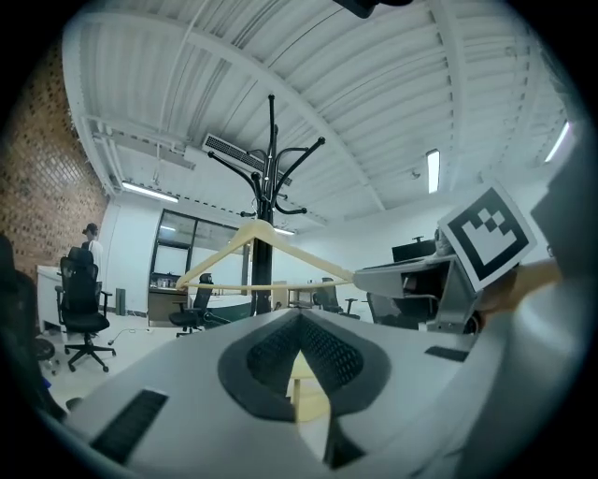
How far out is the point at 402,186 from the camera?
330.2 centimetres

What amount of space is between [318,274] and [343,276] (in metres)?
5.556

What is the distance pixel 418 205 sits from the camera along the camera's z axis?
3650 millimetres

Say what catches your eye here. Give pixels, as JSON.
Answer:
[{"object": "hanger", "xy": [224, 258]}]

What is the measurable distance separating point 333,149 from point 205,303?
3778mm

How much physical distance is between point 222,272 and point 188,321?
3098mm

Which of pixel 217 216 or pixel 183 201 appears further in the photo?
pixel 217 216

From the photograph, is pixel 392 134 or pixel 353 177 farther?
pixel 353 177

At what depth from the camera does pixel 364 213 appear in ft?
16.084

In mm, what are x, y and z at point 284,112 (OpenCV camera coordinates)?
(-230, -1810, 1710)

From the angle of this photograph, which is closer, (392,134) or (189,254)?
(392,134)

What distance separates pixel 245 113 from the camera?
1663 mm

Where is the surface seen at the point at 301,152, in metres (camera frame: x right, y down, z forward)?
(0.024, -1.573, 2.500)

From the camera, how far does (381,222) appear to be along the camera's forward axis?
4405 millimetres

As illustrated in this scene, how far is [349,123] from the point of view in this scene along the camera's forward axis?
1860 mm

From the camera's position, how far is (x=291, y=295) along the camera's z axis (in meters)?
6.001

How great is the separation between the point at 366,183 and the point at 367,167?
0.372 meters

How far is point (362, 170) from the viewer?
105.80 inches
